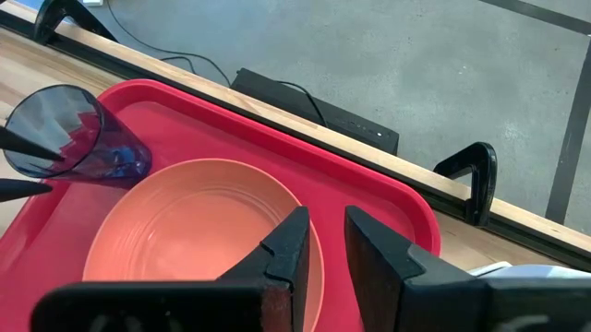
In this image, the black clamp @ x=476, y=180 sits on the gripper's right.
Counting only the direction the gripper points, the black clamp @ x=476, y=180 is ahead of the jaw tips by 21.4 cm.
